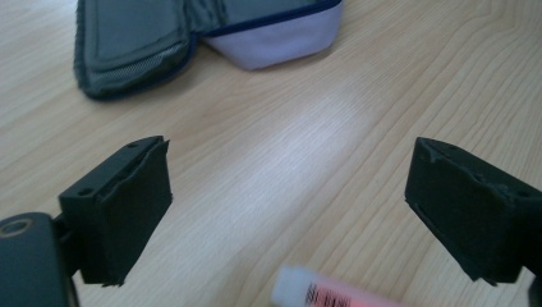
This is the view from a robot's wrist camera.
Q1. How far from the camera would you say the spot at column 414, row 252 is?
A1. Roughly 17.0 cm.

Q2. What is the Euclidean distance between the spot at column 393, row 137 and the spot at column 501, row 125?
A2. It's about 8.9 cm.

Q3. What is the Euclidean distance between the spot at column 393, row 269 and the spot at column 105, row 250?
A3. About 15.9 cm, straight-line.

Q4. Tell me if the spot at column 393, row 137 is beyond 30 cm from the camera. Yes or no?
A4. no

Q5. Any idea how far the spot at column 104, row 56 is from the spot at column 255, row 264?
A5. Best guess: 19.2 cm.

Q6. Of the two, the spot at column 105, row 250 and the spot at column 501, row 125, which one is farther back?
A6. I'd go with the spot at column 501, row 125.

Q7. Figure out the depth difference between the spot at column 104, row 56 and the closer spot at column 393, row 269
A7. Looks like 4.8 cm.

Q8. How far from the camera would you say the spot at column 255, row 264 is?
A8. It's about 16.5 cm away.

